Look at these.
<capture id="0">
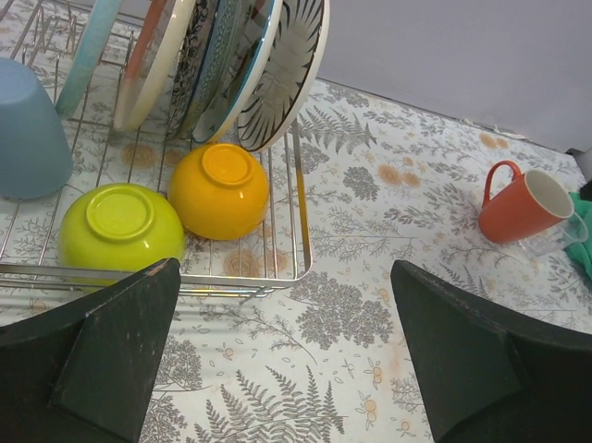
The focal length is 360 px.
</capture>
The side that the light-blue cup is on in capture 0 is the left.
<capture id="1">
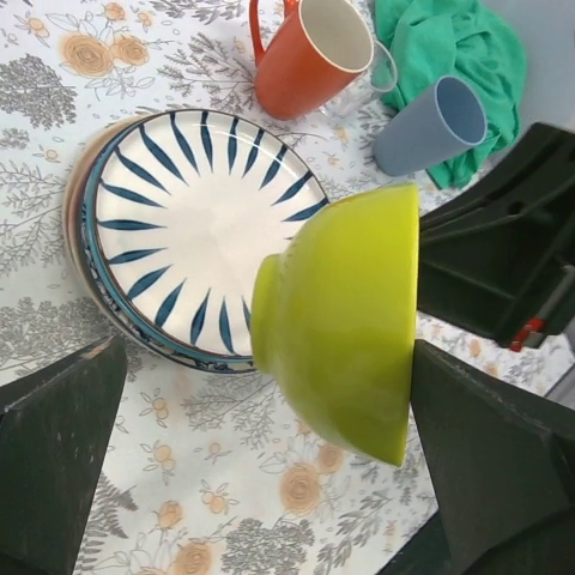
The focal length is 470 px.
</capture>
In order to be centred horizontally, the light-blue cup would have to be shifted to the left.
